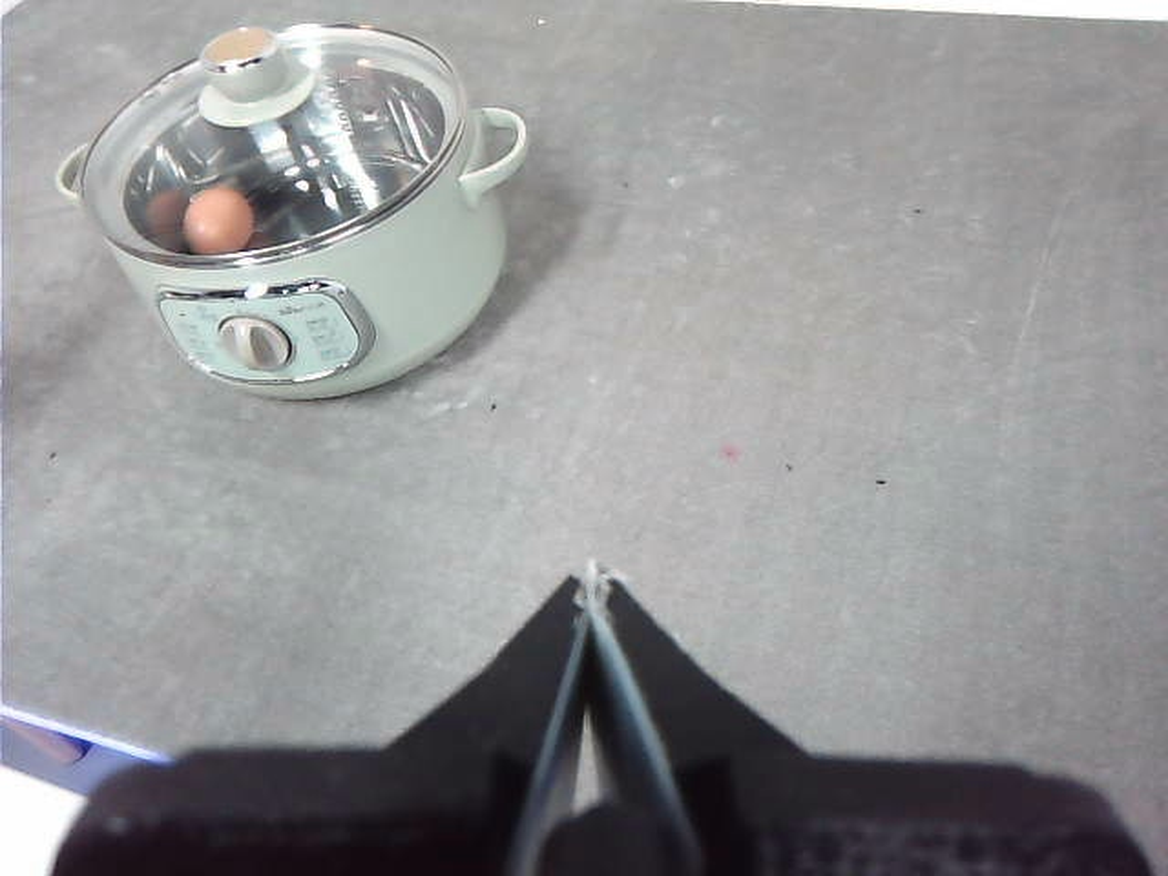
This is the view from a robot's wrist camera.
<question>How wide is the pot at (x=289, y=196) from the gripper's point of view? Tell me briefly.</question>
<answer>Approximately 23.1 cm.</answer>
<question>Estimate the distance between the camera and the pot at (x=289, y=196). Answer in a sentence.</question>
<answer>Its depth is about 59.5 cm.</answer>
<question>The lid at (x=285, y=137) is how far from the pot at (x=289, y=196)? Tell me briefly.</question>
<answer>Best guess: 4.3 cm.</answer>
